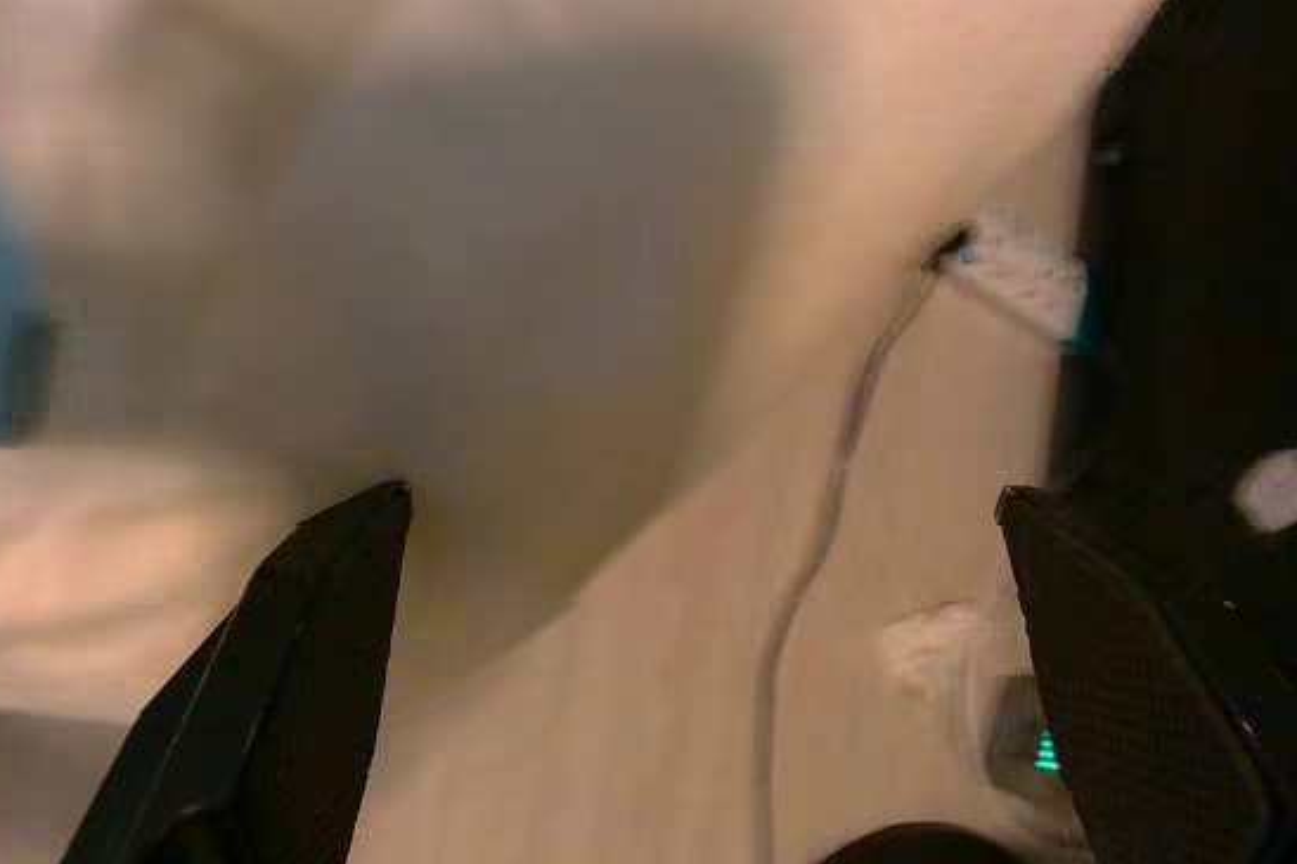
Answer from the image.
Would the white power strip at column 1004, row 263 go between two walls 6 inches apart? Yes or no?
Yes
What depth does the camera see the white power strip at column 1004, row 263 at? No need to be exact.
72 centimetres
